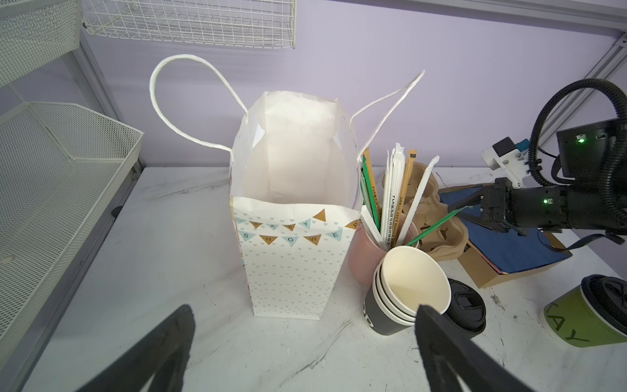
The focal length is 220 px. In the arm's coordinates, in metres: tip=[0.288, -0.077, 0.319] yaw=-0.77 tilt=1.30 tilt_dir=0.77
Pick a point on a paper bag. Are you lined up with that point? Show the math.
Paper bag: at (292, 264)
Going straight down, the gripper lands: below the picture
Offset right in the picture ≈ -0.007 m
Offset up in the picture ≈ 0.096 m
Picture right, in the arm's axes = (cos(yaw), sin(yaw)) = (cos(-0.77), sin(-0.77)) = (0.718, -0.696)
Picture up, in the arm's axes = (-sin(yaw), cos(yaw)) = (0.696, 0.718)
Move = offset right × picture right + offset up × picture up = -0.007 × (0.718, -0.696) + 0.096 × (0.696, 0.718) = (0.062, 0.074) m
Target = tip + move = (0.288, -0.077) + (0.062, 0.074) = (0.350, -0.003) m
Distance to move = √(0.062² + 0.074²) = 0.097 m
Lined up (within 0.02 m)? 0.097 ≥ 0.02, so no
